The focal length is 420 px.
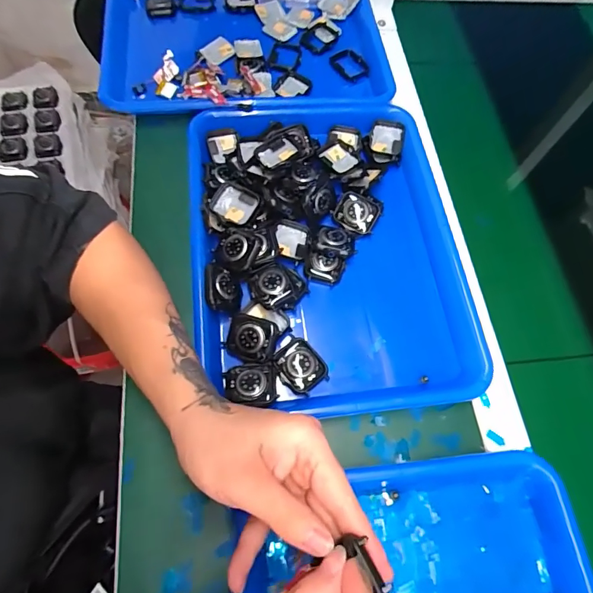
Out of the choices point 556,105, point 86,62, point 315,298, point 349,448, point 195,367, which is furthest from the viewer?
point 86,62

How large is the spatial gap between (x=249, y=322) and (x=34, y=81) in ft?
2.139

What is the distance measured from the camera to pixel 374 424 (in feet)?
1.173

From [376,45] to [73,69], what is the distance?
1.063 meters

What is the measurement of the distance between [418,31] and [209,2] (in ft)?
1.024

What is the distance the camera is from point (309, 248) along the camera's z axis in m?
0.404

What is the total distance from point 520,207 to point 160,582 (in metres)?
0.900

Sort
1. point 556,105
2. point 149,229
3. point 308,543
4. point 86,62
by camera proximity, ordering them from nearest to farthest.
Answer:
point 308,543 → point 149,229 → point 556,105 → point 86,62

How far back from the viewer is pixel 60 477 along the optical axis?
36.7cm

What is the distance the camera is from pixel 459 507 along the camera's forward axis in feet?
1.077

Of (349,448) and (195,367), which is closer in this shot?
(195,367)

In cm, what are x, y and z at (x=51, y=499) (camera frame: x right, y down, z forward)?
(-20.7, 17.2, 35.2)

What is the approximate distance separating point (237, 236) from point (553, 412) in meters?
0.550

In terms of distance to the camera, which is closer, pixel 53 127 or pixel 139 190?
pixel 139 190

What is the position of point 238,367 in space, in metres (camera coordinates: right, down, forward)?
(-0.050, 0.061, 0.355)

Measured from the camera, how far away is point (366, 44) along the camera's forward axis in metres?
0.559

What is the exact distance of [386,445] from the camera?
1.148ft

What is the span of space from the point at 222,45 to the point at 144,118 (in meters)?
0.142

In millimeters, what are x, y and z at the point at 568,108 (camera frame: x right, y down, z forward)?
(497, -342, 758)

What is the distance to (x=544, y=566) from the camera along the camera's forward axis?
0.316 metres

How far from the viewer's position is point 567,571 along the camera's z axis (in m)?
0.312

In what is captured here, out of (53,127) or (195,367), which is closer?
(195,367)

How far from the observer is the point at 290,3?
55.9 cm
